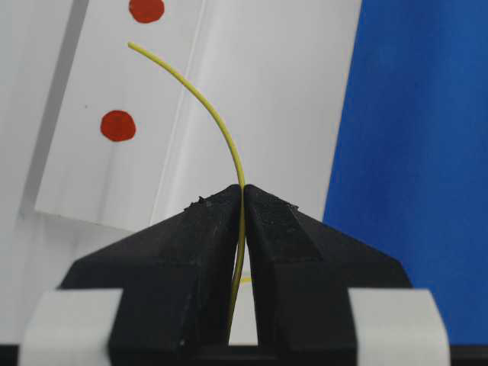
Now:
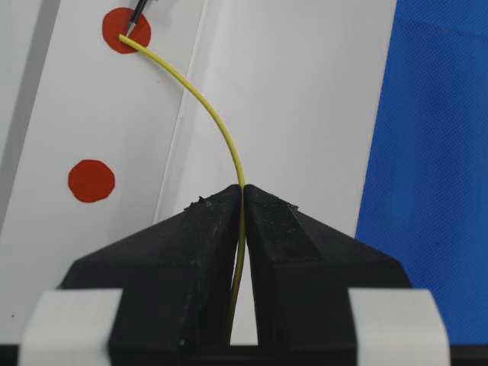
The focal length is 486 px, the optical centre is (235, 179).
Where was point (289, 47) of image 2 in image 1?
out of view
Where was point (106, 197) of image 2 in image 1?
[157, 20]
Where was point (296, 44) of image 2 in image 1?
out of view
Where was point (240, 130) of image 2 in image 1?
out of view
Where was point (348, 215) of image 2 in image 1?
[341, 56]
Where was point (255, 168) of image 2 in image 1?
[268, 16]
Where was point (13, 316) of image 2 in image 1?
[86, 108]
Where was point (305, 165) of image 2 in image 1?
[307, 16]
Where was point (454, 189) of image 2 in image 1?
[425, 42]
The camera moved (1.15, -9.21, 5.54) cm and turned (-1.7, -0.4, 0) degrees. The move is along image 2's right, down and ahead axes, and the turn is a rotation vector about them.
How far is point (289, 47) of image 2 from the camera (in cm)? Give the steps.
Match in image 1: out of view, so can't triangulate
Estimated depth: about 21.2 cm
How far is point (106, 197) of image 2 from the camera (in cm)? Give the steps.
Match in image 1: (157, 20)
Lens distortion: small
With the camera's turn undone = (157, 20) rotated by (1.7, 0.4, 0) degrees = (160, 4)
Parallax in y = 4 - 197 = -193 px
Pixels from centre = 4 - 179 = -175 px
Depth = (focal length * move down - pixels from centre * move ahead) / parallax = (486 * (-9.21) - (-175) * 5.54) / (-193) = (-4476.06 - (-969.5)) / (-193) = -3506.56 / (-193) = 18.2 cm
